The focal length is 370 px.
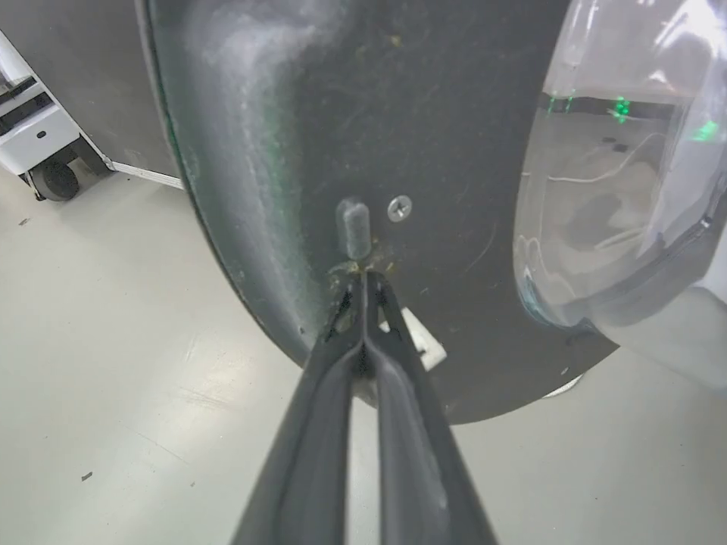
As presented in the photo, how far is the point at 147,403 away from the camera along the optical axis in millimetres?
771

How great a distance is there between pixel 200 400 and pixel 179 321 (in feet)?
0.799

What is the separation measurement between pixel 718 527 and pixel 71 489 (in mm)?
1005

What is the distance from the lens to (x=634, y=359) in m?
0.535

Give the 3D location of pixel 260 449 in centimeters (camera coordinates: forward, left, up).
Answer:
(63.5, 17.3, -29.9)

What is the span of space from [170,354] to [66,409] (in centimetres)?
25.9

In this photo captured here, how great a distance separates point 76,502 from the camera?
67.0 cm

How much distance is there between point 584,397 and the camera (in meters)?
0.528

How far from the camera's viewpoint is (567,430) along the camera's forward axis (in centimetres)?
51.2

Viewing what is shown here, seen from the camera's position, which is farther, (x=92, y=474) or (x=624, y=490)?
(x=92, y=474)

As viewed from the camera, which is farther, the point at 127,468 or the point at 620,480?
the point at 127,468

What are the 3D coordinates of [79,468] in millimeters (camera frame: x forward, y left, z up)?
(716, 549, -380)

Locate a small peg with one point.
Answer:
[353,226]

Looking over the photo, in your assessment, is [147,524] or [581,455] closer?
[581,455]

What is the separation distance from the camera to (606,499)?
1.470 feet

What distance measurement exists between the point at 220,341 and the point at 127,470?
28.0cm

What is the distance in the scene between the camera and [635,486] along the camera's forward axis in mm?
446

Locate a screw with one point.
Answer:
[398, 208]

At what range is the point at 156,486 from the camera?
0.649m
